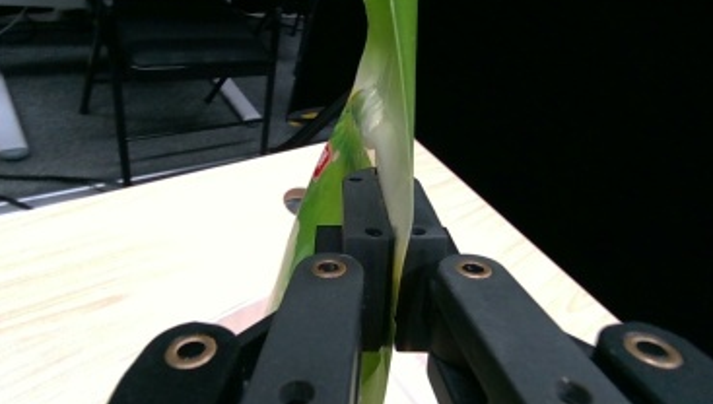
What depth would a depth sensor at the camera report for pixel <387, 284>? roughly 87 millimeters
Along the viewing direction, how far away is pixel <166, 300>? roughly 340 millimeters
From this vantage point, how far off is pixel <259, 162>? roughly 502 millimeters
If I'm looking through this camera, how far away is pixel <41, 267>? roughly 327 millimeters
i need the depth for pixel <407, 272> roughly 85 millimeters
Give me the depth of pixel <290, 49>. roughly 2154 millimeters
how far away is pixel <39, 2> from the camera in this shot roughly 1261 millimeters
